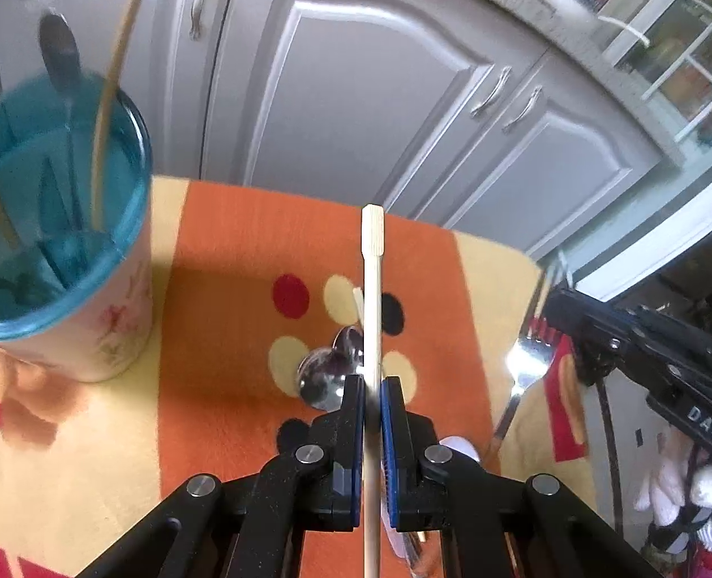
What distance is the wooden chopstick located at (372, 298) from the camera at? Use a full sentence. The z-distance from the camera to the wooden chopstick located at (372, 298) is 125 mm.
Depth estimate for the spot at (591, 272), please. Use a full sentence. Measured from the camera, the spot at (591, 272) is 789 mm away.
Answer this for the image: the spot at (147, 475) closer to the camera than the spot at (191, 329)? Yes
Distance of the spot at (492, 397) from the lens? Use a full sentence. The camera is separated from the spot at (492, 397) by 279 mm.
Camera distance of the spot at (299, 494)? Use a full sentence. The camera sees the spot at (299, 494) at a depth of 68 mm.
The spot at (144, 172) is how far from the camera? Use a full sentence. The distance between the lens and the spot at (144, 172) is 119 mm.
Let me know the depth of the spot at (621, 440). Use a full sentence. Judging by eye, the spot at (621, 440) is 1048 mm from the camera.
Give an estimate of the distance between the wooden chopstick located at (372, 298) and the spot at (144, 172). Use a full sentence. Taking depth into account, the wooden chopstick located at (372, 298) and the spot at (144, 172) are 107 mm apart.
